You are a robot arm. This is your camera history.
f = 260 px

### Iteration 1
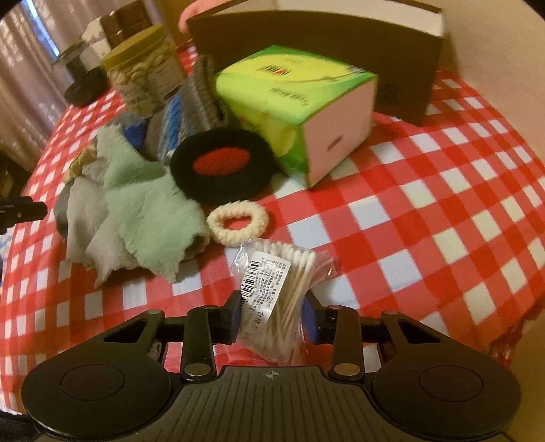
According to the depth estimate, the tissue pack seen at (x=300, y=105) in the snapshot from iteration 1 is 0.155 meters from the camera.
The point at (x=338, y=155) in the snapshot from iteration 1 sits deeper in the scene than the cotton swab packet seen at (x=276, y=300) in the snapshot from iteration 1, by 0.077 meters.

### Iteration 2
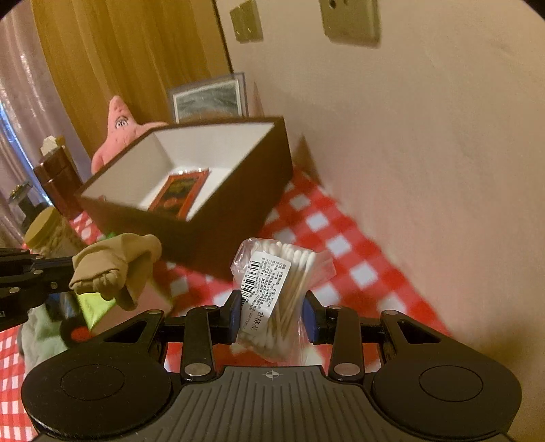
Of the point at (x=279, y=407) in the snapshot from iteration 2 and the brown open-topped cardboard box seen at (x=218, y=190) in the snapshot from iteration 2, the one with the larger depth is the brown open-topped cardboard box seen at (x=218, y=190) in the snapshot from iteration 2.
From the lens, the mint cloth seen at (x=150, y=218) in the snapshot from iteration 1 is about 0.202 meters away.
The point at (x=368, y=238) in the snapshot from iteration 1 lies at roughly 0.192 meters from the camera.
